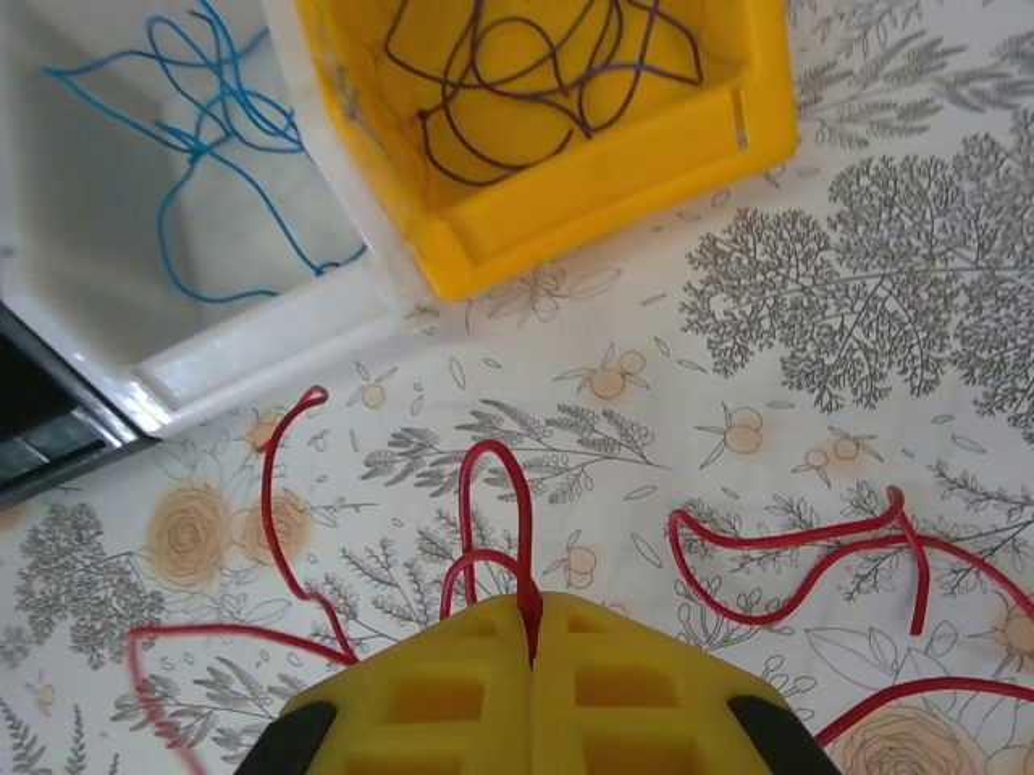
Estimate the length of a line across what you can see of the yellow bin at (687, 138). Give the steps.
Real span ≈ 13.9 cm
Opposite edges: (311, 150), (792, 150)
Apparent span = 792 - 311 = 481 px
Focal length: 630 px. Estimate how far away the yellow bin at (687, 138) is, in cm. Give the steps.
Distance = focal length · real span / apparent span = 630 · 13.9 / 481 = 18.2 cm
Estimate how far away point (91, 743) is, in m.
0.249
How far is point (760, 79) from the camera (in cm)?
17.3
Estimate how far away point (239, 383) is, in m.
0.217
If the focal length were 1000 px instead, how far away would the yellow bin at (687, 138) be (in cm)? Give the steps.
Distance = focal length · real span / apparent span = 1000 · 13.9 / 481 = 28.9 cm
